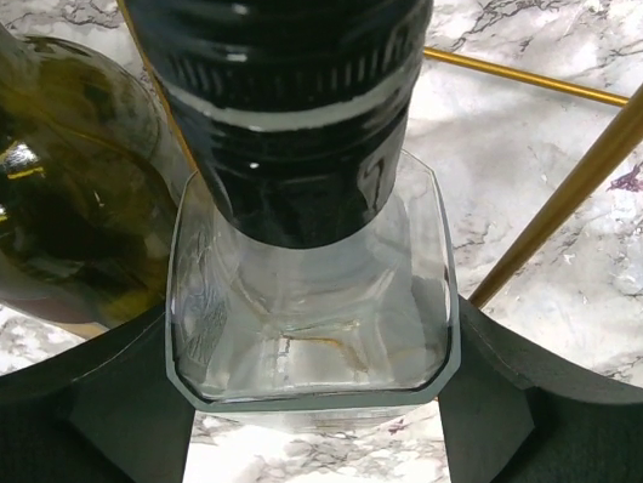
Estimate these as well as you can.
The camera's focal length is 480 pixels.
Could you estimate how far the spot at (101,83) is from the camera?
It's roughly 12.5 cm from the lens.
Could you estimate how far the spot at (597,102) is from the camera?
It's roughly 22.5 cm from the lens.
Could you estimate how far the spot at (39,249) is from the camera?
It's roughly 12.5 cm from the lens.
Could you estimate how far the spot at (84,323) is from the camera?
It's roughly 15.6 cm from the lens.
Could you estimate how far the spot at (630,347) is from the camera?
It's roughly 25.3 cm from the lens.
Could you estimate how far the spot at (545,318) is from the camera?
It's roughly 26.2 cm from the lens.
